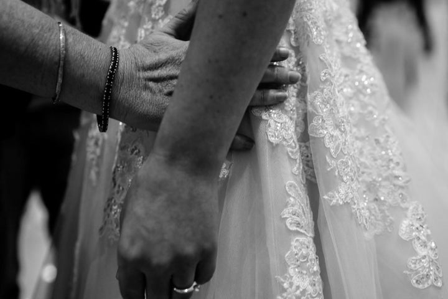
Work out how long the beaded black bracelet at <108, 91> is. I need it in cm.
Roughly 6.5 cm at its longest.
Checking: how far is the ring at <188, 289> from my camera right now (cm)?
Depth: 53.1 cm.
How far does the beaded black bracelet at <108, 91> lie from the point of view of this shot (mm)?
557 mm from the camera.
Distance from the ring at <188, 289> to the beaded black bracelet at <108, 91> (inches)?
Estimated: 6.3 in.
